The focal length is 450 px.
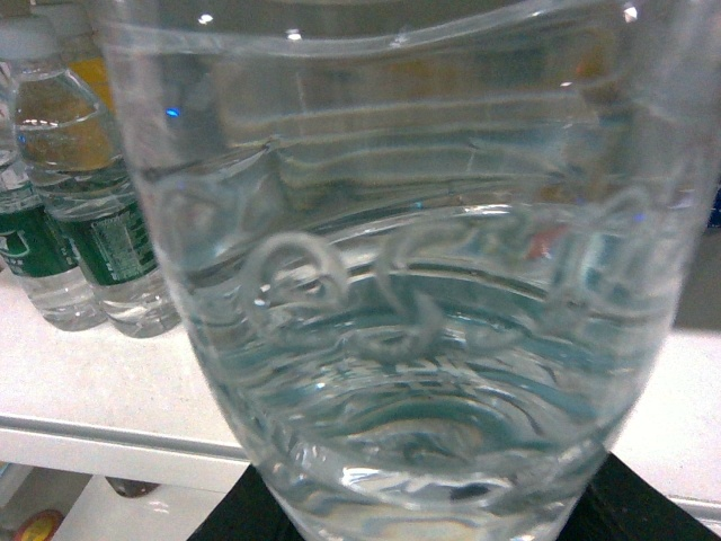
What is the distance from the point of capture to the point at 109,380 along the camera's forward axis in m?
0.333

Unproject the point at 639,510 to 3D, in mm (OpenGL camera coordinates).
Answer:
(39, -33, -65)

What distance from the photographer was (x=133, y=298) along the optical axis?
33.6 centimetres

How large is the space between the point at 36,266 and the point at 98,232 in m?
0.077

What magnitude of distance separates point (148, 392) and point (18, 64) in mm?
217

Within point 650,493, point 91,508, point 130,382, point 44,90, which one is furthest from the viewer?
point 91,508

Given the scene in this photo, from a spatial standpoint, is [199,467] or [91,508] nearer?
[199,467]

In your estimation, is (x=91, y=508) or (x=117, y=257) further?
(x=91, y=508)

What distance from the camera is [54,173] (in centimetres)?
27.0

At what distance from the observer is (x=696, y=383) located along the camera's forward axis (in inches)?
11.87

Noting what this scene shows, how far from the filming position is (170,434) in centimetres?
29.4

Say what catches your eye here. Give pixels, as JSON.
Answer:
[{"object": "clear ribbed water bottle", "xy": [104, 231]}]

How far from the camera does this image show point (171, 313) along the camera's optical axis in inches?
14.25

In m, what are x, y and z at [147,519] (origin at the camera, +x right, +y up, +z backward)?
(-0.274, -0.296, -0.557)

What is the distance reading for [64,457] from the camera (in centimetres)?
30.7

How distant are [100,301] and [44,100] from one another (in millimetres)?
147

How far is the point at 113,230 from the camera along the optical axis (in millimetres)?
296

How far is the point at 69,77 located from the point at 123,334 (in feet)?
0.654
